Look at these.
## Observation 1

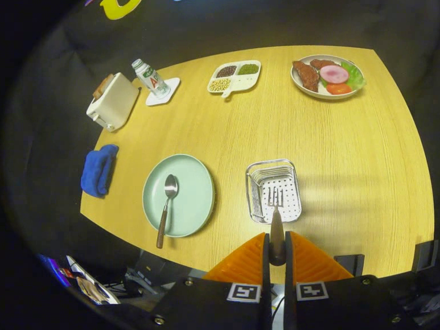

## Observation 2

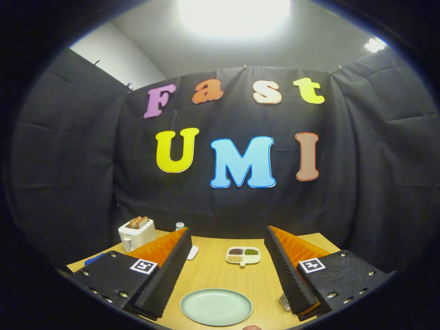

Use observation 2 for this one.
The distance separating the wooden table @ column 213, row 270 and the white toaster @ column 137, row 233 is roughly 0.349 m.
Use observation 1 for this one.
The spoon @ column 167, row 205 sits 0.398 m from the camera.
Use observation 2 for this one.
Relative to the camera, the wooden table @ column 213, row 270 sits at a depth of 0.441 m.
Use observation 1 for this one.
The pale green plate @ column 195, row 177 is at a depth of 0.414 m.
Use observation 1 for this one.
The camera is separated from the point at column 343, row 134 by 0.311 m.
